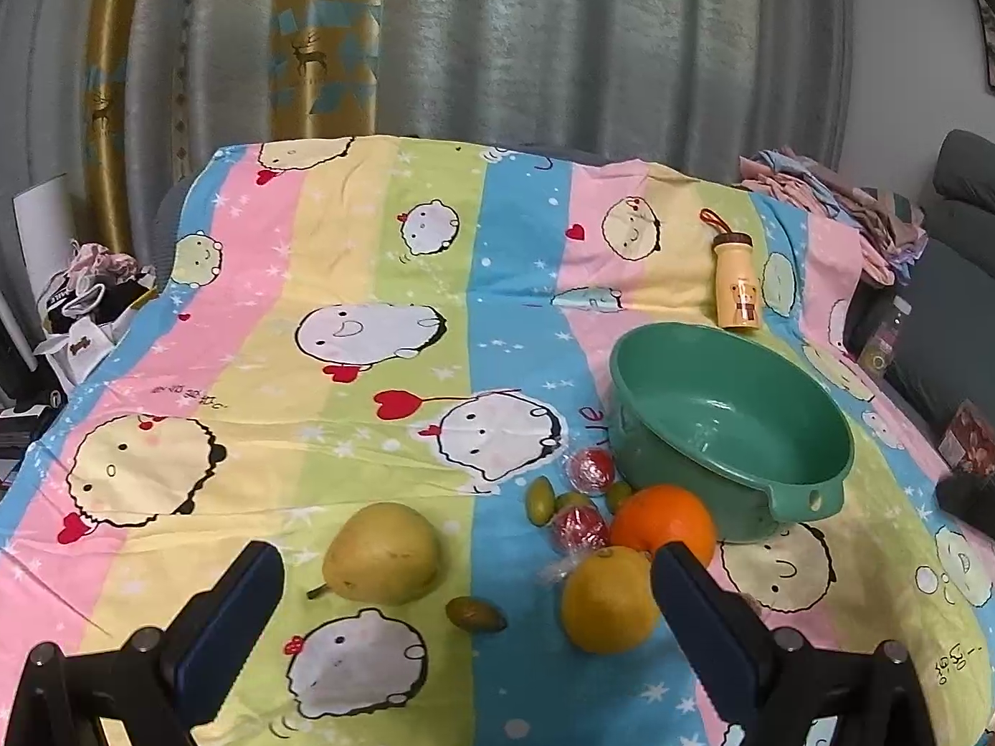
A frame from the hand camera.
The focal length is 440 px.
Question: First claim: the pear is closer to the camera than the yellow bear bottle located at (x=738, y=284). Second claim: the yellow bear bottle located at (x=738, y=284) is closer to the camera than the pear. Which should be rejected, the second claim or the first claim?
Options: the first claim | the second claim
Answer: the second claim

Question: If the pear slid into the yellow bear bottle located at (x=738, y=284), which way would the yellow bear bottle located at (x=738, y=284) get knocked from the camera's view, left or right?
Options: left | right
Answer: right

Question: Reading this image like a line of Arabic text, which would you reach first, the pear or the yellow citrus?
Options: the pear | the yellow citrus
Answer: the yellow citrus

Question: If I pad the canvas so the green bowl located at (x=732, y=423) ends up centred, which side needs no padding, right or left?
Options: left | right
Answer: left

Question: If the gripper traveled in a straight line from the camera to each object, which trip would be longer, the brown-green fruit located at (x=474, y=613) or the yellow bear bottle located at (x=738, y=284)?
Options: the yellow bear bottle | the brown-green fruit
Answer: the yellow bear bottle

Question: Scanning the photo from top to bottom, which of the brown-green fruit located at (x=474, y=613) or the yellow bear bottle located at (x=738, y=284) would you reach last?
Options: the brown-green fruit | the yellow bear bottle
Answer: the brown-green fruit

